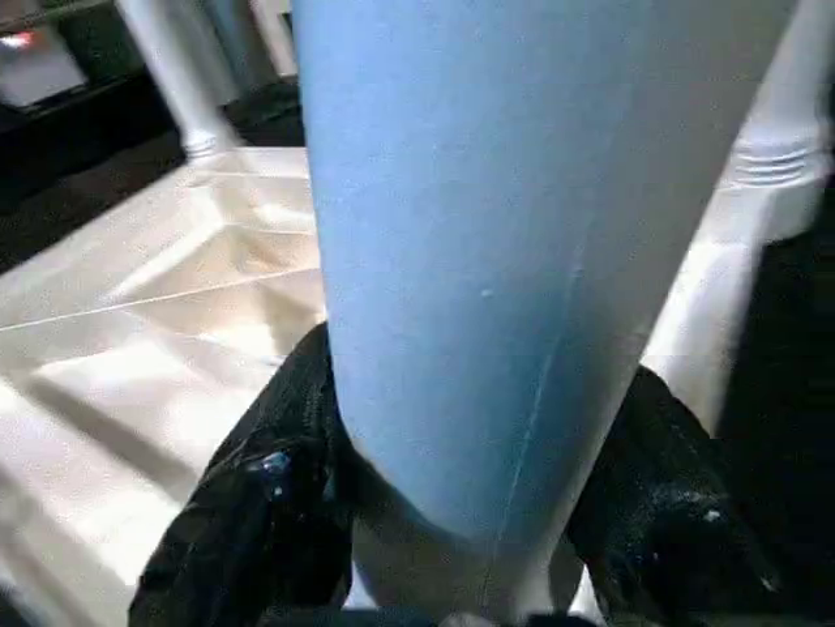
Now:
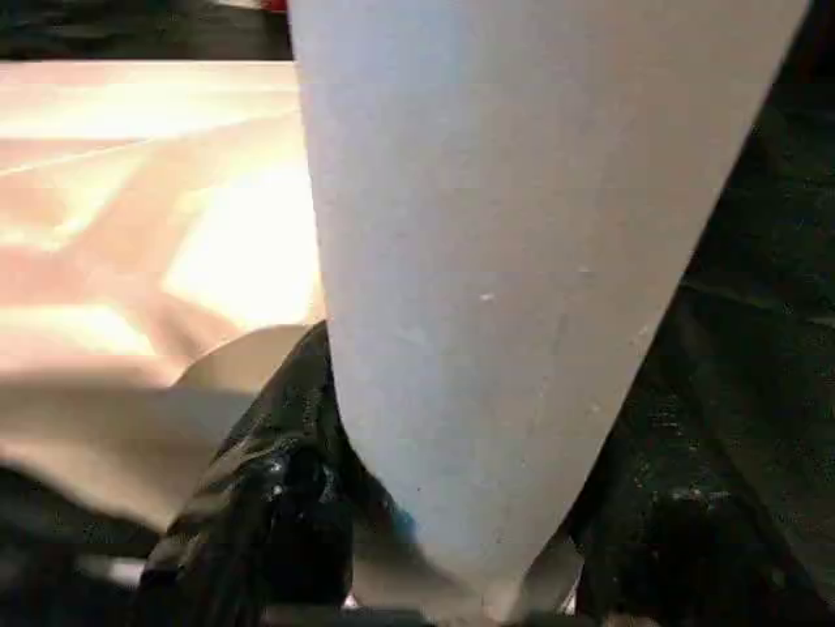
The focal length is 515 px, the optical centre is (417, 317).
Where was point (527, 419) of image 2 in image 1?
moved
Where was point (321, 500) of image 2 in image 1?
on the gripper
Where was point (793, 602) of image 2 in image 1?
on the gripper
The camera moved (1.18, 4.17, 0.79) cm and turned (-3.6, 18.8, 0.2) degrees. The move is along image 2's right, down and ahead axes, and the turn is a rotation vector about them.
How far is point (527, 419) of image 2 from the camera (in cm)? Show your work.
In image 1: it moved, so can't triangulate
Depth ≈ 6.1 cm
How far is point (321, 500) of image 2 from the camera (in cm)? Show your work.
In image 1: it moves with the camera, so can't triangulate
Depth ≈ 7.3 cm
